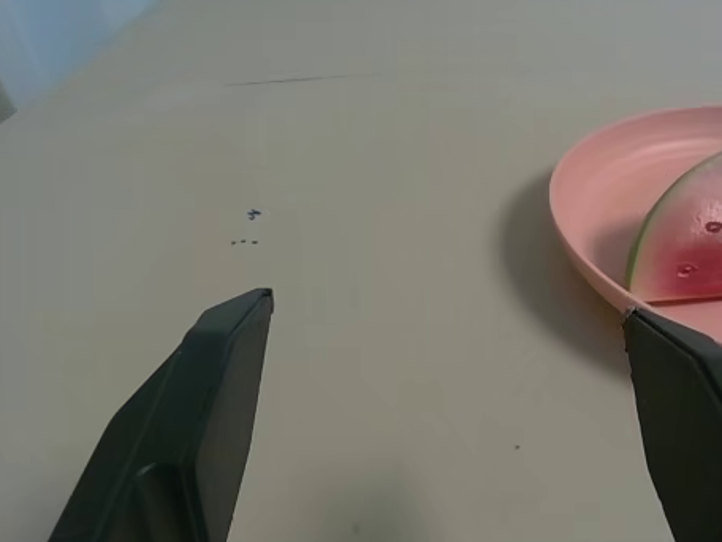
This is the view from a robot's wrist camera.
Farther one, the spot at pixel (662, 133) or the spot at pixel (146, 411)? Ranking the spot at pixel (662, 133) and the spot at pixel (146, 411) by depth, the farther comes out as the spot at pixel (662, 133).
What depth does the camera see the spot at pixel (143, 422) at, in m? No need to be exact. Looking through the camera, the spot at pixel (143, 422) is about 0.09 metres away.
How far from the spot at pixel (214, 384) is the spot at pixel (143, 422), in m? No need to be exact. The distance from the spot at pixel (143, 422) to the spot at pixel (214, 384) is 0.01 metres.
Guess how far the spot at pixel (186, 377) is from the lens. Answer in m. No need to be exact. Relative to the camera, the spot at pixel (186, 377) sits at a depth of 0.09 metres.
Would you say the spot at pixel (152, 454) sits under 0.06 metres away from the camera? No
